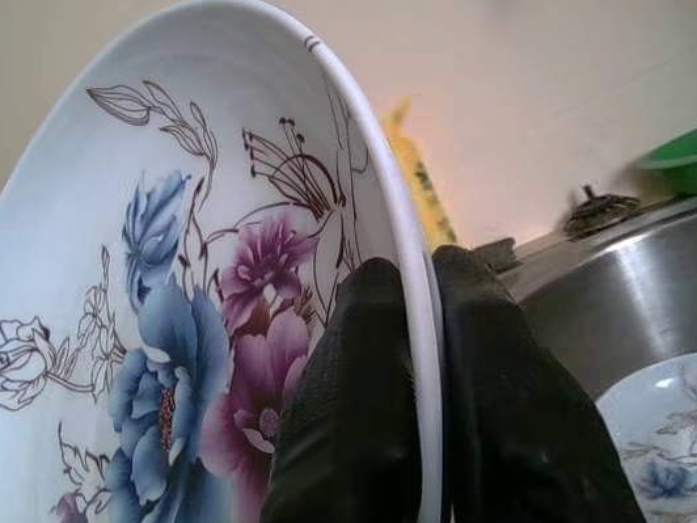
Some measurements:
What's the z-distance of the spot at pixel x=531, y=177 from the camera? 553 millimetres
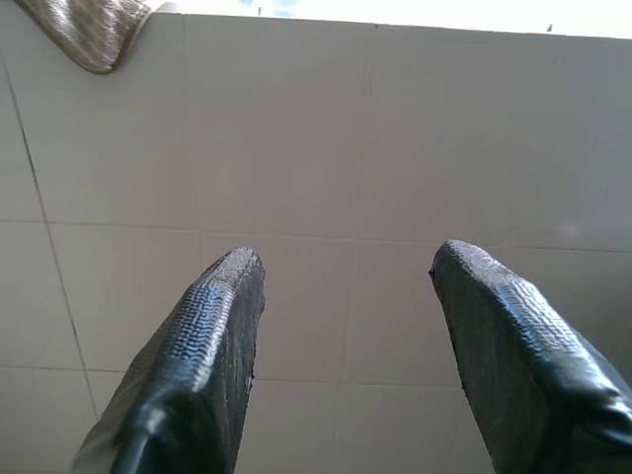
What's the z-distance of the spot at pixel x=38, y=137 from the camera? 430 millimetres
